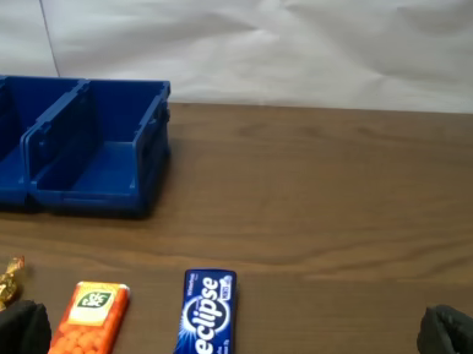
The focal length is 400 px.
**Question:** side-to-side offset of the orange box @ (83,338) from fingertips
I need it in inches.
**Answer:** Left 4.0 inches

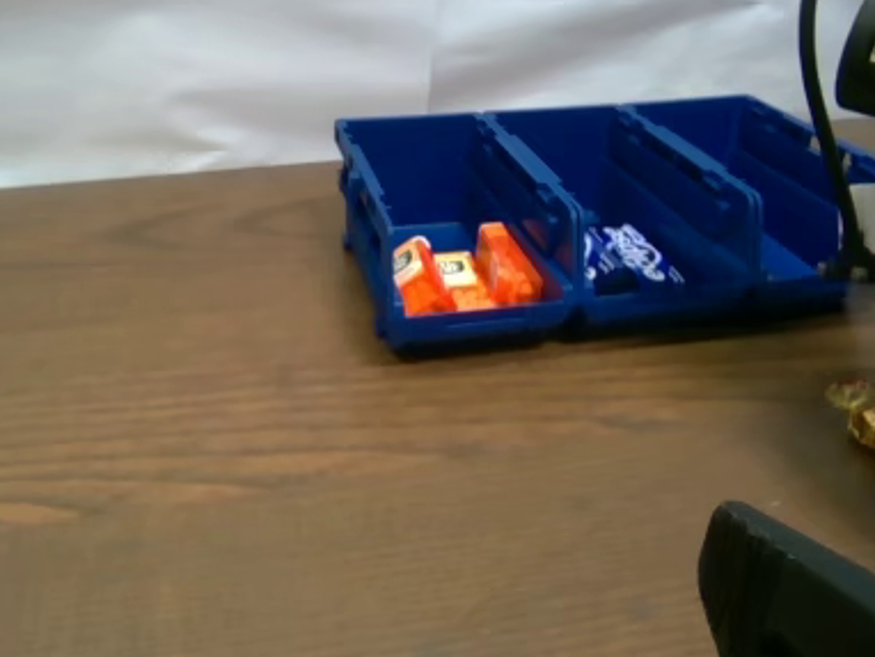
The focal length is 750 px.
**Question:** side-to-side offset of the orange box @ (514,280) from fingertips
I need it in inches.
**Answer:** Right 3.2 inches

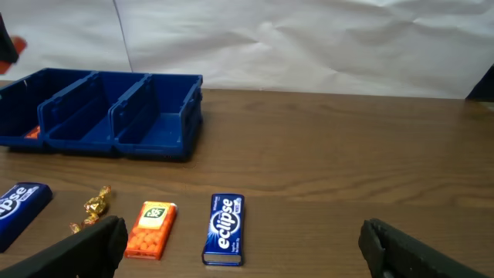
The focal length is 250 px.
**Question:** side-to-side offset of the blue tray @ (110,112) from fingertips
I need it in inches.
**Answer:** Left 7.4 inches

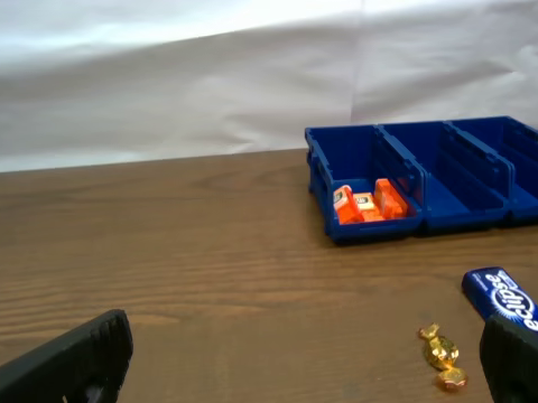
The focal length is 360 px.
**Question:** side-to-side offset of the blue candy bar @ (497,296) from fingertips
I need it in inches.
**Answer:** Right 6.0 inches

